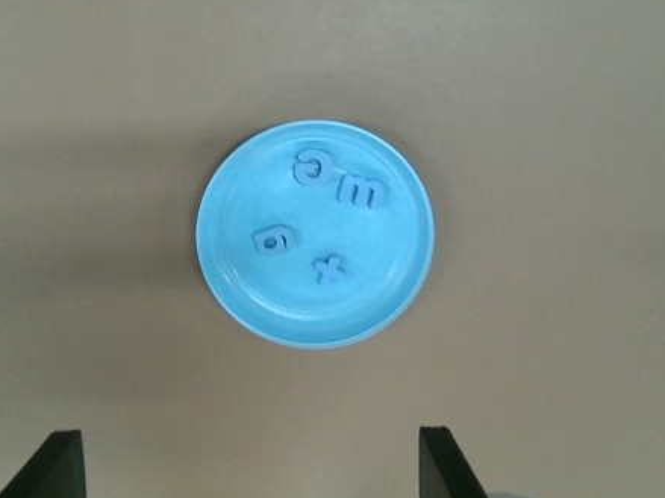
the spot at x=394, y=230 depth from viewpoint - 51.2 cm
Distance (the spot at x=8, y=8, the spot at x=106, y=8) - 8.0 cm
the spot at x=206, y=271 depth estimate - 49.2 cm
